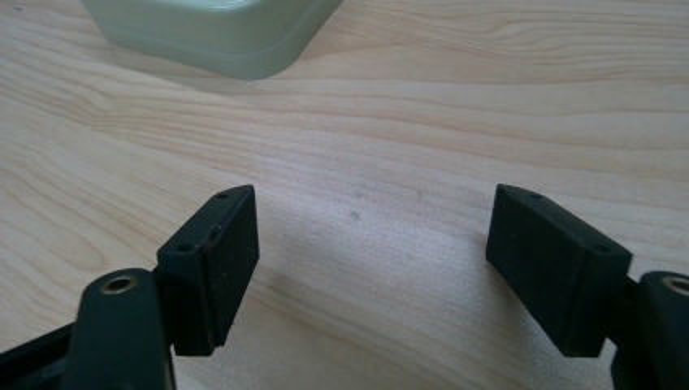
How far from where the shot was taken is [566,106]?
0.129 m

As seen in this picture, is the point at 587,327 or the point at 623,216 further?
the point at 623,216

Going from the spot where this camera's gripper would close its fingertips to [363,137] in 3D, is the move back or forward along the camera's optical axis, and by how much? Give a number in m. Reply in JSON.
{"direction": "forward", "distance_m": 0.022}

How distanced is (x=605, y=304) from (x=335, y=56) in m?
0.137

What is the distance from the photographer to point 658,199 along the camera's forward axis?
10.7cm

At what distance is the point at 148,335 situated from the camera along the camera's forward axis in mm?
50

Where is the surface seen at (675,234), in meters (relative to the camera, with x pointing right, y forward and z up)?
(0.096, 0.101, -0.012)

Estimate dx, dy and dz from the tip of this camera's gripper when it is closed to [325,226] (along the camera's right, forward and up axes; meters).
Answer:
(-0.015, 0.005, -0.004)

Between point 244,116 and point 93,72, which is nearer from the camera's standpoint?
point 244,116

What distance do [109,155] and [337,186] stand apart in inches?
3.91

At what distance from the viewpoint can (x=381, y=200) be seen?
120mm

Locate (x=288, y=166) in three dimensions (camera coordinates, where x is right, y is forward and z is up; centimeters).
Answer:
(-2.1, 13.2, 1.0)

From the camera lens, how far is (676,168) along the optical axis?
11.2 cm

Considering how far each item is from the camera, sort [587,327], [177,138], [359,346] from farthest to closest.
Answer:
1. [177,138]
2. [359,346]
3. [587,327]

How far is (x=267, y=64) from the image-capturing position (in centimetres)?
15.3

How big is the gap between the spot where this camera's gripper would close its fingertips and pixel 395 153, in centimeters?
2.9

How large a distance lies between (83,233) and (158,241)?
0.103 ft

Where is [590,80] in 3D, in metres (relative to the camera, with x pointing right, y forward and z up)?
(0.094, 0.134, 0.044)

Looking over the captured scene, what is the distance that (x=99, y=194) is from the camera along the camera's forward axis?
13.7cm

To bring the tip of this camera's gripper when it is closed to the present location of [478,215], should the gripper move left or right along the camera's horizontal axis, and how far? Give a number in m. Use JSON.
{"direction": "right", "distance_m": 0.034}

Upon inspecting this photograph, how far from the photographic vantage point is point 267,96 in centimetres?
15.2

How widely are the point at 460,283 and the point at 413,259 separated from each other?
1.5 cm

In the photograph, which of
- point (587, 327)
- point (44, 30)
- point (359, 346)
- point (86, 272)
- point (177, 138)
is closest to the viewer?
point (587, 327)

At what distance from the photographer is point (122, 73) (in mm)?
174

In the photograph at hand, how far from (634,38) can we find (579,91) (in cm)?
4.0

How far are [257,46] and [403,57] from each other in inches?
2.46

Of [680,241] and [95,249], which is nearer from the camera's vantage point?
[680,241]
